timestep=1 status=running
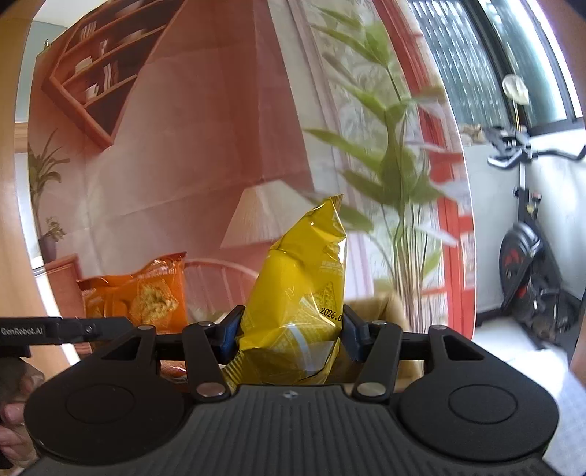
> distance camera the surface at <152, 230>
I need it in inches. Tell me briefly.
Maybe 23.3 in.
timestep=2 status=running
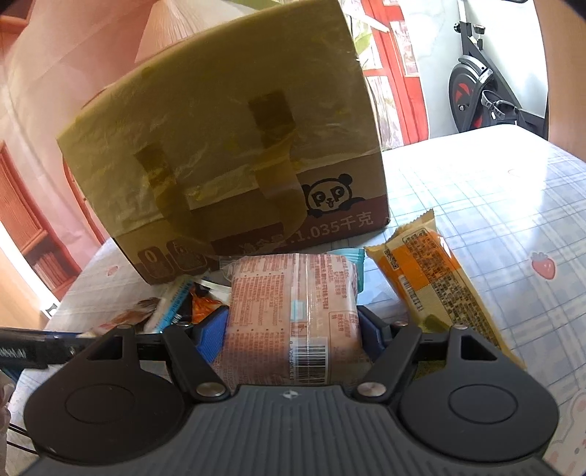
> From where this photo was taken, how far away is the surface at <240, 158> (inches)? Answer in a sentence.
The depth is 8.4 in.
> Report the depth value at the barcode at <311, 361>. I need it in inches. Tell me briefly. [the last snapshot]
Roughly 4.2 in from the viewpoint.
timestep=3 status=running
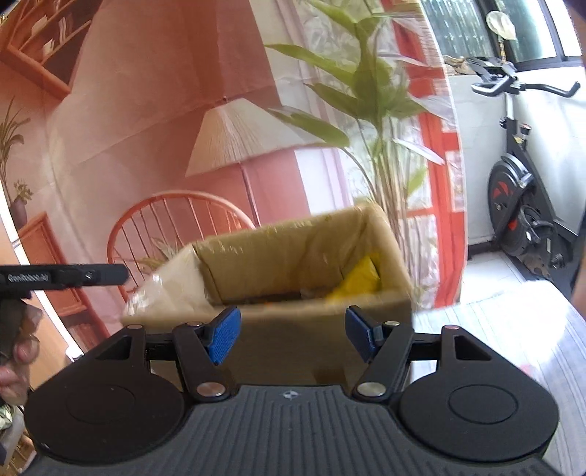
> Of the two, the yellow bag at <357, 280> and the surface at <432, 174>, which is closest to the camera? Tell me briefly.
the yellow bag at <357, 280>
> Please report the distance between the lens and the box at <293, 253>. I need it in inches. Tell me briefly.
About 15.9 in.
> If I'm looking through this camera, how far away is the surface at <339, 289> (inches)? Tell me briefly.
Roughly 11.7 in from the viewpoint.
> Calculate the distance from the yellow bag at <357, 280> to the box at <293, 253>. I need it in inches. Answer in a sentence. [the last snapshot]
The distance is about 5.2 in.
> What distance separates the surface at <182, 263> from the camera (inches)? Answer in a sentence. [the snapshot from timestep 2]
I'd estimate 11.3 in.
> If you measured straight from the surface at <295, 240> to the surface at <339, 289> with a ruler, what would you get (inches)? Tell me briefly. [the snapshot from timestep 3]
4.8 in
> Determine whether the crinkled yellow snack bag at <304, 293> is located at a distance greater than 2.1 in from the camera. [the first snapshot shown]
yep
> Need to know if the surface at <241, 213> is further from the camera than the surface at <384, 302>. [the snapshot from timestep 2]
yep
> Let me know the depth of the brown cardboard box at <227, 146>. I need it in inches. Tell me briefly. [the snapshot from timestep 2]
8.2 in.
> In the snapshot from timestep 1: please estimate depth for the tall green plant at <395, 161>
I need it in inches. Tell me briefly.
Approximately 22.1 in.
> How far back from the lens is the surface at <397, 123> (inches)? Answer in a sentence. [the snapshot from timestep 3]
The camera is 19.8 in from the surface at <397, 123>.
